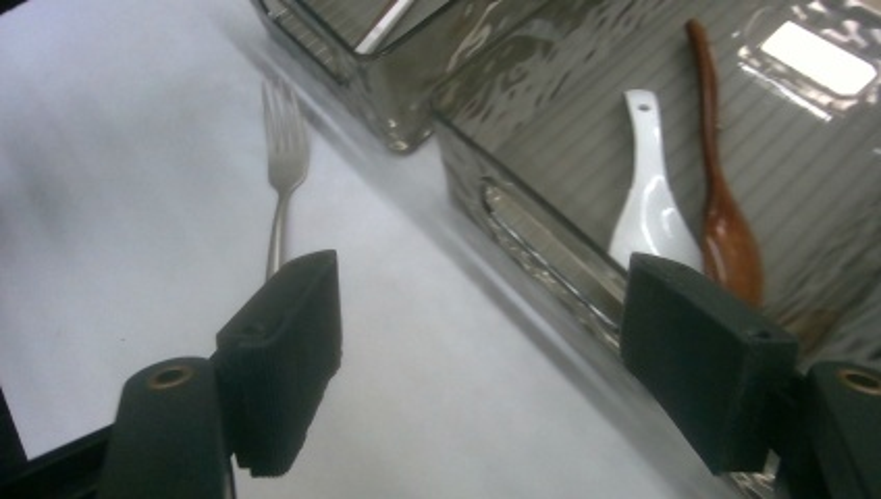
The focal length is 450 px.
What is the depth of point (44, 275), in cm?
25.4
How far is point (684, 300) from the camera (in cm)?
7.8
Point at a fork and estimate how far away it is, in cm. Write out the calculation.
Pixel: (283, 117)
Edge pixels: (268, 178), (304, 178)
Size in pixels = 304 - 268 = 36 px
Real size ≈ 2.1 cm
Depth = focal length × real size / size in pixels = 450 × 2.1 / 36 = 26.2 cm
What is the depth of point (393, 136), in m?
0.241
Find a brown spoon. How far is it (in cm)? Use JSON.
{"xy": [730, 248], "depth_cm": 19.2}
